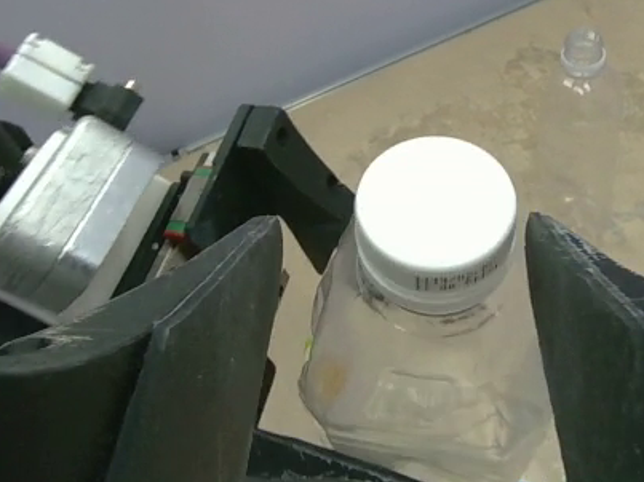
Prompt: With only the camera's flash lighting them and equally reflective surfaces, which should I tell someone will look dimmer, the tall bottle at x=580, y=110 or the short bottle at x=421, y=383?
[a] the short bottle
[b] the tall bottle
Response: [b] the tall bottle

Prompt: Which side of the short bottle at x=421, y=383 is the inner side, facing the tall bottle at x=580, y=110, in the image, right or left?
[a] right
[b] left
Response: [a] right

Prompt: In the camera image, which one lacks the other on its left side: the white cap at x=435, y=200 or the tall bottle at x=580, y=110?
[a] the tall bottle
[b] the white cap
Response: [b] the white cap

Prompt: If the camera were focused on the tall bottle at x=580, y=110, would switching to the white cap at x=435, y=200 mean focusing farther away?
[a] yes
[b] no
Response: [b] no

